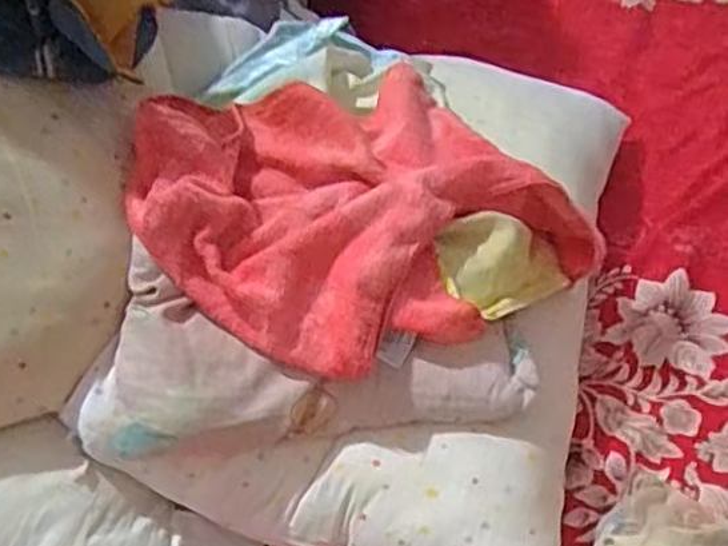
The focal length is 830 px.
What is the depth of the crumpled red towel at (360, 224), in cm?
67.3
